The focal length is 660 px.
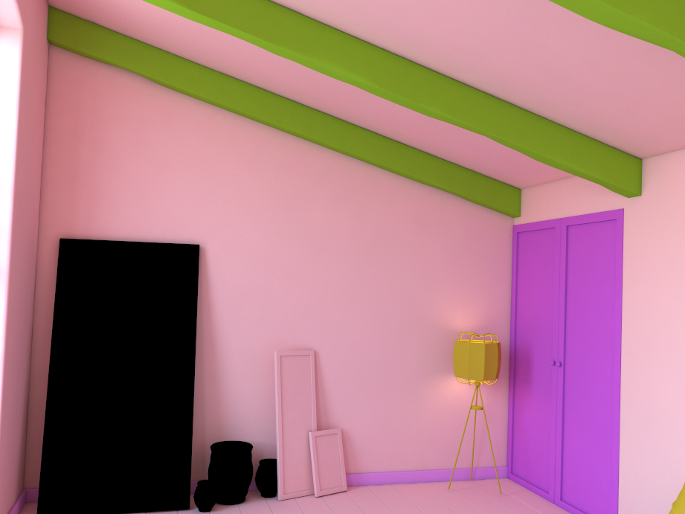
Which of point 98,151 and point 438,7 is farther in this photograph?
point 98,151

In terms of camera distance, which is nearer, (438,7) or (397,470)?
(438,7)

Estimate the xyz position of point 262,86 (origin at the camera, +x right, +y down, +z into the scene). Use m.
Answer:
(-0.72, -1.53, 5.95)

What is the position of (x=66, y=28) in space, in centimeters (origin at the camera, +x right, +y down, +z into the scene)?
(-231, -192, 556)

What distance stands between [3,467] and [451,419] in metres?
3.95

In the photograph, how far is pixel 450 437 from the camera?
653 cm

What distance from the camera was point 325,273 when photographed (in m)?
6.24

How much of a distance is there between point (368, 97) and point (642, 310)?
2719mm

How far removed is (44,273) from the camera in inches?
220

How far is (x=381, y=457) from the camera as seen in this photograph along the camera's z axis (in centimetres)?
633

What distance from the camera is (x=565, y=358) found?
231 inches

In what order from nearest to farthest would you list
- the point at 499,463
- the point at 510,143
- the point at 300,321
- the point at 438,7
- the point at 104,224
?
the point at 438,7 → the point at 510,143 → the point at 104,224 → the point at 300,321 → the point at 499,463

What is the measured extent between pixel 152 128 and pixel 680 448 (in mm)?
4896

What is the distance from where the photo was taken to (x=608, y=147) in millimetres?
4944

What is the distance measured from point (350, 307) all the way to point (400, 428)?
4.19ft

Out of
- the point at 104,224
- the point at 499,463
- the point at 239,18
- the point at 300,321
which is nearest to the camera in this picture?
the point at 239,18

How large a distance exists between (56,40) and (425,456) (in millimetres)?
5028

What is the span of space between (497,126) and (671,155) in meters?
1.28

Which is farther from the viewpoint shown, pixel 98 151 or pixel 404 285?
pixel 404 285

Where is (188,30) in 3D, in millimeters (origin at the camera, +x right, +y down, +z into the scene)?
(-1205, -1769, 5180)

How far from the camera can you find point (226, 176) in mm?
6017

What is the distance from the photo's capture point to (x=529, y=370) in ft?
21.1

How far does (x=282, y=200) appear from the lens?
20.2 feet
